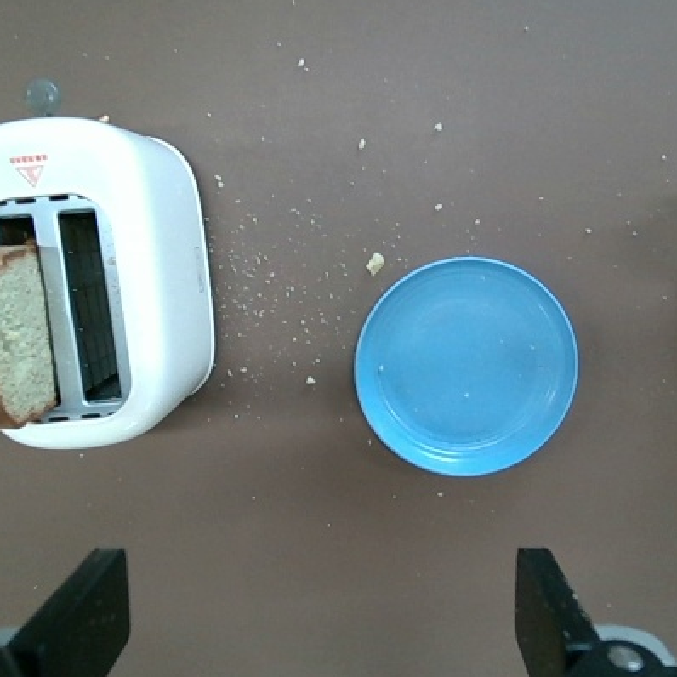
Operator: To get the blue plate at pixel column 468, row 364 to the toaster, which way does it have to go in the frame: down or up?
Robot: Up
Operator: With an aperture of 10 cm, is the gripper wide enough for the blue plate at pixel column 468, row 364?
Robot: No
Operator: quick one: does the toaster move right or left to get to the blue plate at pixel column 468, row 364?
Robot: Right
